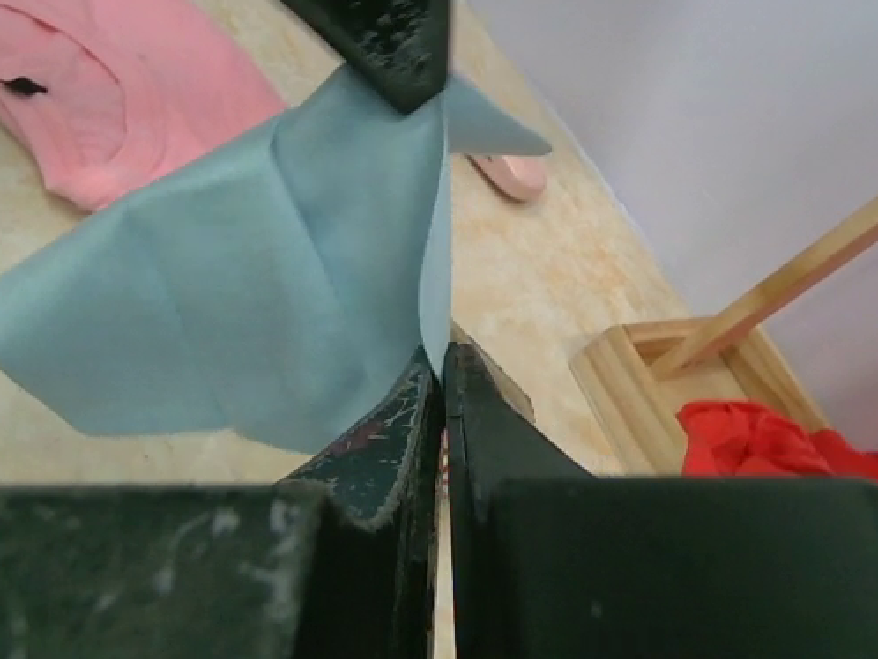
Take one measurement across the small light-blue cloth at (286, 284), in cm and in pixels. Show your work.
Real size ≈ 13.1 cm
Opposite edges: (62, 417), (538, 135)
Apparent size = √((538 - 62)² + (417 - 135)²) = 553 px
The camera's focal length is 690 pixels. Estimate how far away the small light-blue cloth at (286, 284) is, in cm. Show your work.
Depth = focal length · real size / apparent size = 690 · 13.1 / 553 = 16.3 cm
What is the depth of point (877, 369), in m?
0.604
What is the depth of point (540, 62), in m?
0.828
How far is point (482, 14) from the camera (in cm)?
88.2
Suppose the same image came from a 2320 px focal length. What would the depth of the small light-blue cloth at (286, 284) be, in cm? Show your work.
Depth = focal length · real size / apparent size = 2320 · 13.1 / 553 = 55.0 cm
